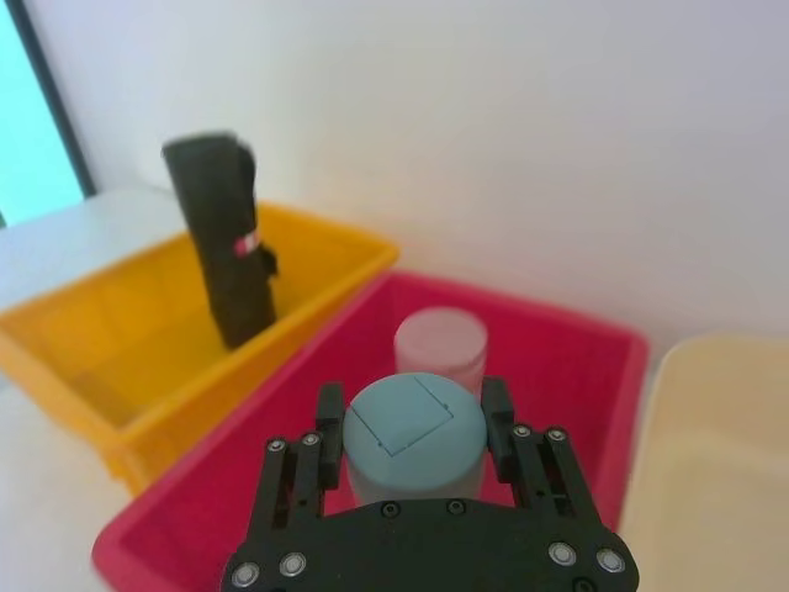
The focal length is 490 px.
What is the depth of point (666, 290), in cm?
33.6
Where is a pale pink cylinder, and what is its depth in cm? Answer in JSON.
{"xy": [439, 349], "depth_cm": 25.5}
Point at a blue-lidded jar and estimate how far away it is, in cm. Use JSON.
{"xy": [409, 432], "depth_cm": 15.4}
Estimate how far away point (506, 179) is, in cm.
36.5
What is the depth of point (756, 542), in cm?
24.8
